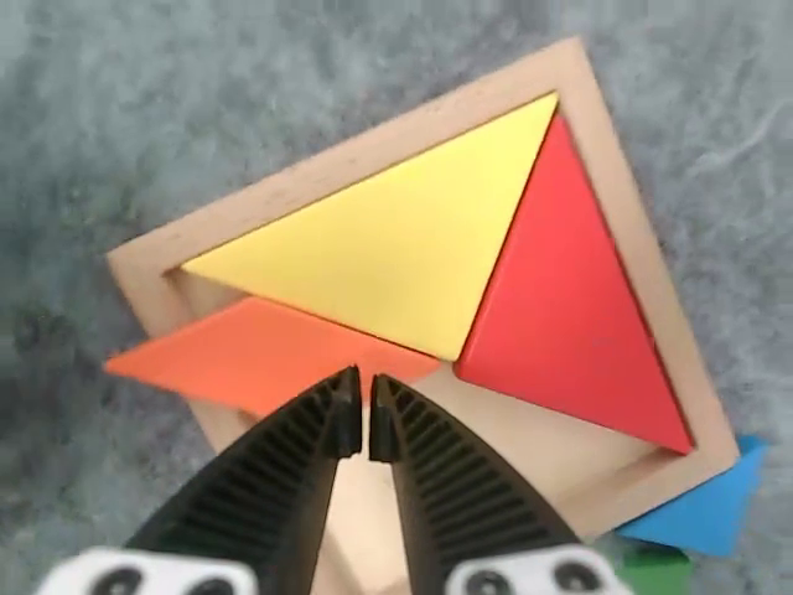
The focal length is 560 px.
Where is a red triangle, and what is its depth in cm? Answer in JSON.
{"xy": [570, 311], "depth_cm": 14.2}
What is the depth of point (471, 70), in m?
0.139
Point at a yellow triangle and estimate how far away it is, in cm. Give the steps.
Location: (385, 248)
Endpoints: (367, 178), (451, 361)
Apparent span = √((451 - 367)² + (361 - 178)²) = 201 px
Actual span ≈ 5.0 cm
Depth = focal length · actual span / apparent span = 560 · 5.0 / 201 = 13.9 cm
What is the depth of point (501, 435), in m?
0.153
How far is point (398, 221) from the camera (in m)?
0.134
